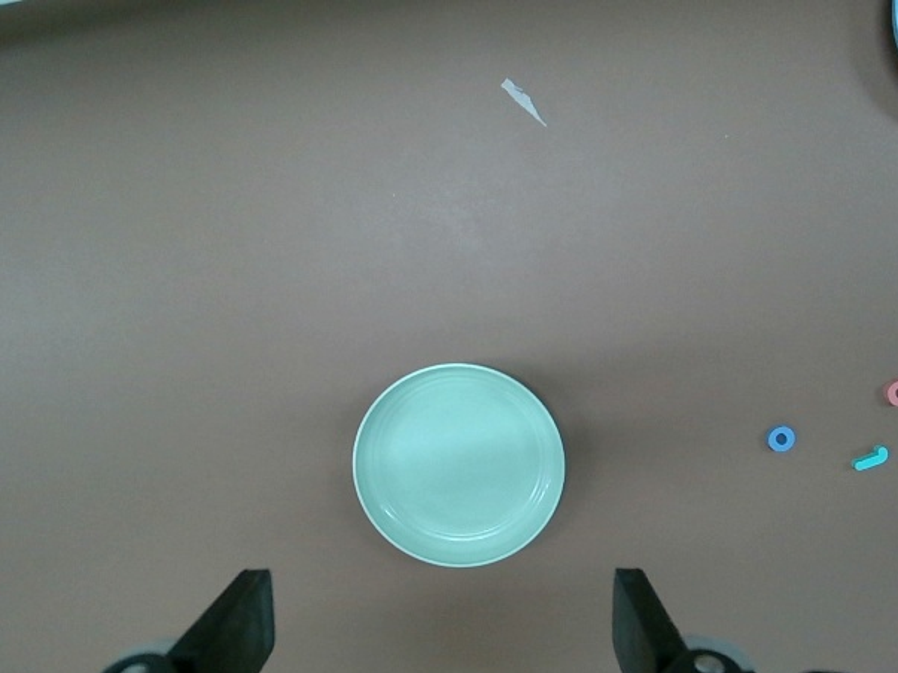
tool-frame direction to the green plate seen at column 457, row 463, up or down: down
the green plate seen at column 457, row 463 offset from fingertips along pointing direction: 38.9 centimeters
